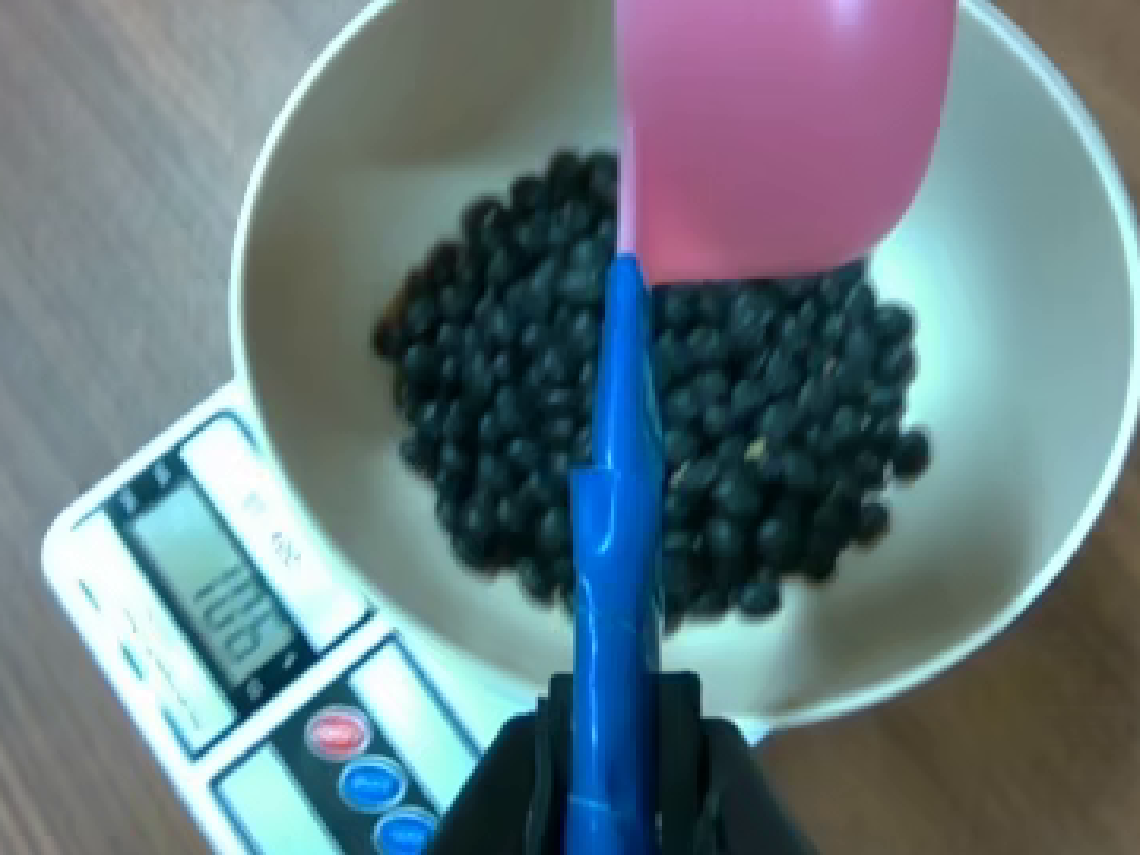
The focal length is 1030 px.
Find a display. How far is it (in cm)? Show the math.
Location: (216, 593)
Endpoints: (156, 505), (265, 661)
Size in pixels = √((265 − 156)² + (661 − 505)²) = 190 px
Real size ≈ 4.9 cm
Distance from the camera = focal length × real size ÷ size in pixels = 1030 × 4.9 ÷ 190 = 26.6 cm
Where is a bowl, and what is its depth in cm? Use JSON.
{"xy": [457, 87], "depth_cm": 23.2}
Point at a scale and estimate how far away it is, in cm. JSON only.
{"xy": [315, 736], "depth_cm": 24.0}
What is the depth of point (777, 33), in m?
0.11
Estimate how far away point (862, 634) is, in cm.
19.8
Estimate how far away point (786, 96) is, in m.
0.11
